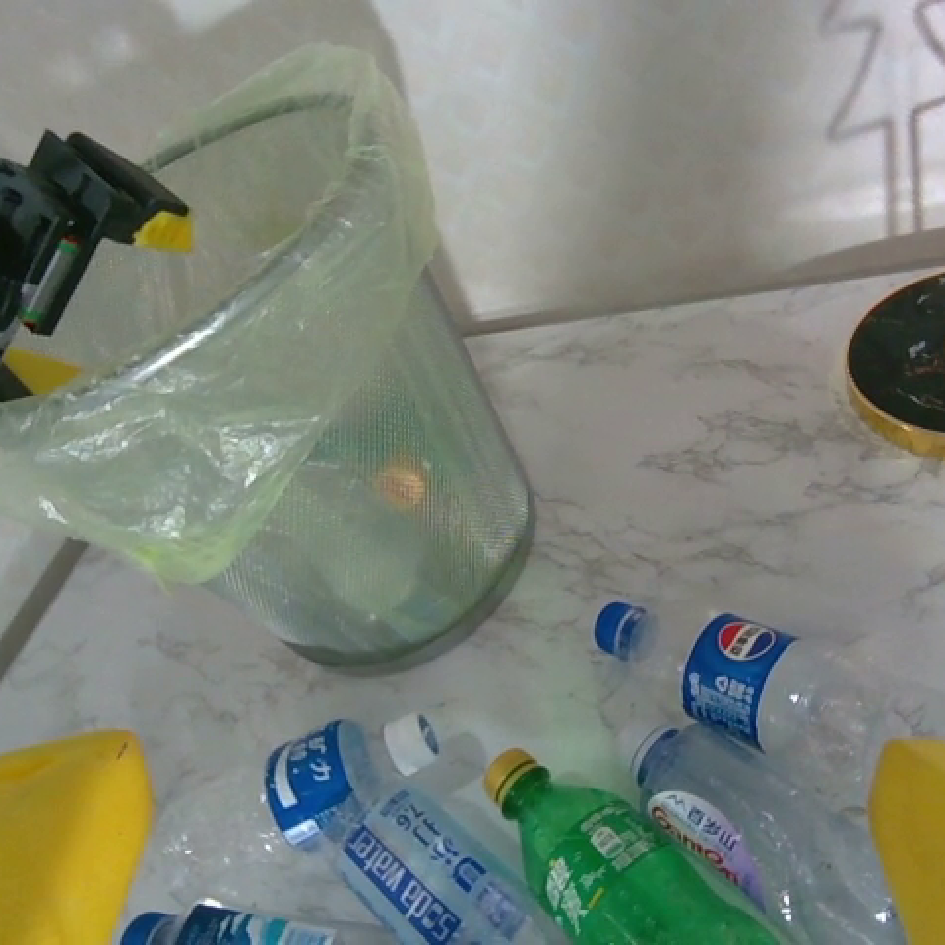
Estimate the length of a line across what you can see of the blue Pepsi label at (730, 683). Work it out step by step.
True size ≈ 5.2 cm
Endpoints: (717, 726), (749, 622)
Apparent size = √((749 - 717)² + (726 - 622)²) = 109 px
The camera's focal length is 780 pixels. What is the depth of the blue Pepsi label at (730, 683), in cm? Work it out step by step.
Distance from the camera = focal length · true size / apparent size = 780 · 5.2 / 109 = 37.2 cm
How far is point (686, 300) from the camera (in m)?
0.660
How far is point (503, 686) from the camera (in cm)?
47.8
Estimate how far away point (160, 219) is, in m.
0.354
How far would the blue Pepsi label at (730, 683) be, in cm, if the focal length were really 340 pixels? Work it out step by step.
Distance from the camera = focal length · true size / apparent size = 340 · 5.2 / 109 = 16.2 cm
